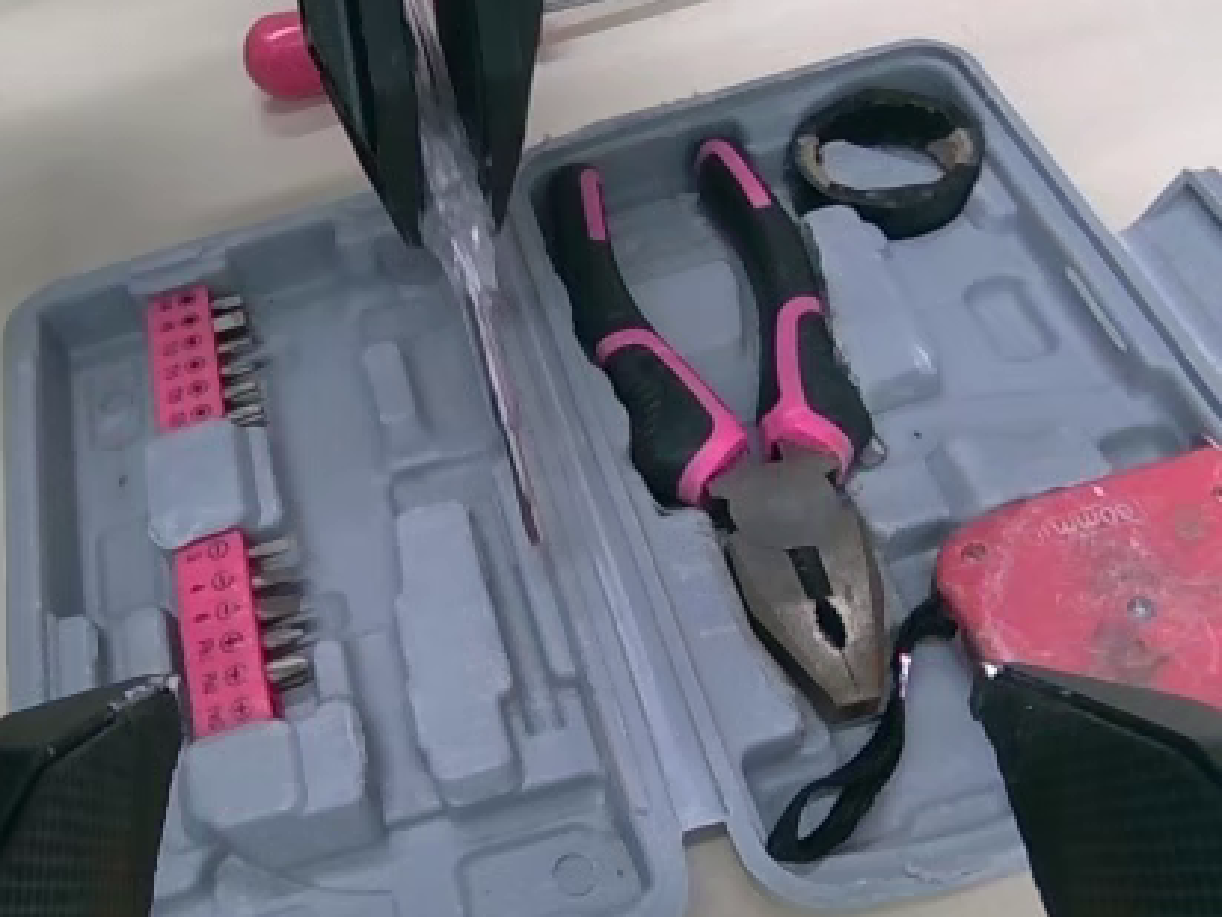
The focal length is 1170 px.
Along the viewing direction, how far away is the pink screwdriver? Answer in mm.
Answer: 327
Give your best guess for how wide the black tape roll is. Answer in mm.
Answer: 43
